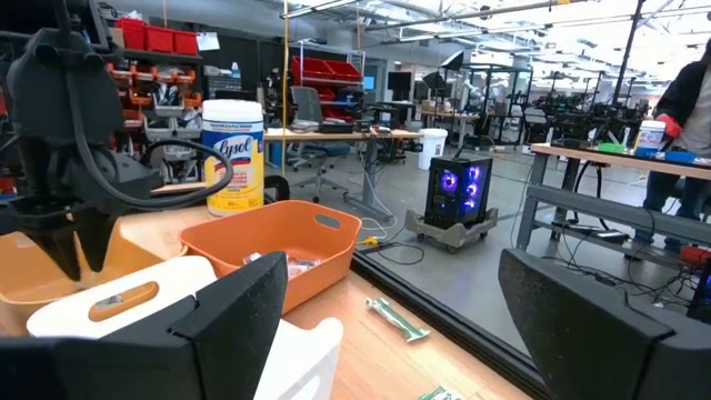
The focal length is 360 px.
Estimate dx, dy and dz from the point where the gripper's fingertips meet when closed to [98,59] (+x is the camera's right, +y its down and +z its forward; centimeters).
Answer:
(-19.7, -12.1, 14.7)

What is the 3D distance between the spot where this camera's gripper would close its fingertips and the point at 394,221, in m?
2.94

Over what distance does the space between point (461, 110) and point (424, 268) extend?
324.6 cm

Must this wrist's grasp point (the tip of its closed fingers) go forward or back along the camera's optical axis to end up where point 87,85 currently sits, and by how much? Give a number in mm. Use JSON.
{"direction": "forward", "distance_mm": 148}

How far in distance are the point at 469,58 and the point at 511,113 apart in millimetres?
1067

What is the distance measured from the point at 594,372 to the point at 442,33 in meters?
5.61

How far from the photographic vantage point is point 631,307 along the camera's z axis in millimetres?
68

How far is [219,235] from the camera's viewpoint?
1.509ft

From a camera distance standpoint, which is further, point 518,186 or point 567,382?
point 518,186

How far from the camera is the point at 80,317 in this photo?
27.9 cm

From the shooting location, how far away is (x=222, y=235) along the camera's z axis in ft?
1.52

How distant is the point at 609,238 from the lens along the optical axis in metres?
2.15

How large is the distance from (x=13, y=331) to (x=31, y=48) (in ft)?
0.80

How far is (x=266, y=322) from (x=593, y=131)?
2265 mm

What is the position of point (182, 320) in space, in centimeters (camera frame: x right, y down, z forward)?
(-3.1, 2.1, 6.4)

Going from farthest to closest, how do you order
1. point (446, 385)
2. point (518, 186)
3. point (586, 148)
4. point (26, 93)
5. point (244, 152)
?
point (518, 186)
point (586, 148)
point (244, 152)
point (446, 385)
point (26, 93)

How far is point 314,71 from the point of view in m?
3.54

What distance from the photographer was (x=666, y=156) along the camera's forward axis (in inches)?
60.37

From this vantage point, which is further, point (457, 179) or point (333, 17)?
point (333, 17)

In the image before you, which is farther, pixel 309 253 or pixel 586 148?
pixel 586 148

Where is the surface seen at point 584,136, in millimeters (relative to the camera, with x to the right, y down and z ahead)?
(1230, -352, 1927)

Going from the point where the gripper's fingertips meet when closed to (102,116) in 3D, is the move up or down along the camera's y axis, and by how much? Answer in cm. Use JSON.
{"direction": "up", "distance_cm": 8.2}

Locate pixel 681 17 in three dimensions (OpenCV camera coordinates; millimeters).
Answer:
(3695, -2096, 4070)

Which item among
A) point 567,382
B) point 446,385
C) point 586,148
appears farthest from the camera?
point 586,148

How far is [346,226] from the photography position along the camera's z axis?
506 mm

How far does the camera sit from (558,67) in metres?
4.92

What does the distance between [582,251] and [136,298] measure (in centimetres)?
280.8
